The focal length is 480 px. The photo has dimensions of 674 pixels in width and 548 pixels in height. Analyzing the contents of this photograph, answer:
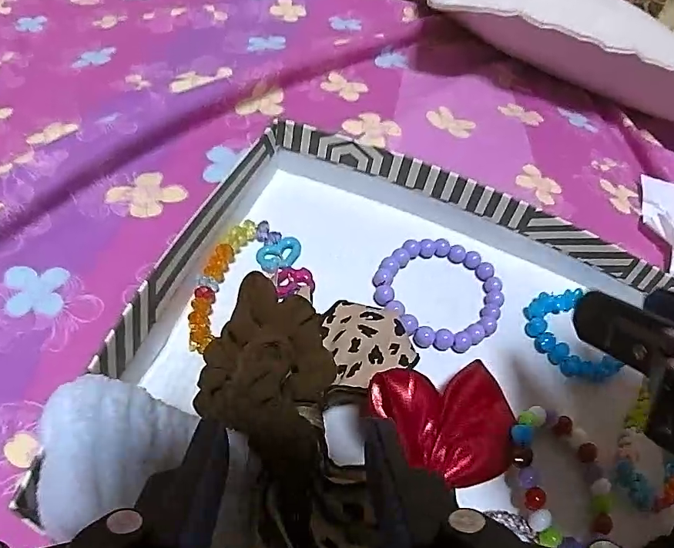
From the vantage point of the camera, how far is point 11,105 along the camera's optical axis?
0.293 meters

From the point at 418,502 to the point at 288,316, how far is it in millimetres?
80

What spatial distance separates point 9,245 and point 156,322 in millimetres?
111

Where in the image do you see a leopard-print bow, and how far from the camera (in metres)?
(372,341), 0.189 metres

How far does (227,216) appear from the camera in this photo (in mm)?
224

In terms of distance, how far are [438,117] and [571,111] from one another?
18.6 cm

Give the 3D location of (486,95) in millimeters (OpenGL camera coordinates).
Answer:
(137, 162, -396)

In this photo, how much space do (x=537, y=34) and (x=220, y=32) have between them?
0.288 meters

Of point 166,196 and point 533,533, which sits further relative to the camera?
point 166,196

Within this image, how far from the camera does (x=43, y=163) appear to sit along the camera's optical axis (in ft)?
0.754

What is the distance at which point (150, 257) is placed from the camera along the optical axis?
22.5cm

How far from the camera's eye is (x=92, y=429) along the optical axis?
109 millimetres

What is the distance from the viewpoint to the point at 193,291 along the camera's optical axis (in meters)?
0.208

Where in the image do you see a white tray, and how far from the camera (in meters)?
(453,183), 0.245 meters

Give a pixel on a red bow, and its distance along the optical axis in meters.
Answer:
[441, 418], 0.171 meters

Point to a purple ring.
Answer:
(439, 294)

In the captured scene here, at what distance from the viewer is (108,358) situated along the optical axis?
15.3 cm

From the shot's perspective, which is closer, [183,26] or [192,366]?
[192,366]

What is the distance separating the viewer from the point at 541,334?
0.225 metres

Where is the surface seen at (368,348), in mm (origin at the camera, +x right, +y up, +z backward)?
(13, -29, -186)

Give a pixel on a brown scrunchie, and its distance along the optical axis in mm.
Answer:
(268, 364), 133 mm

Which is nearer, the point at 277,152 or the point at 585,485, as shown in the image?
the point at 585,485
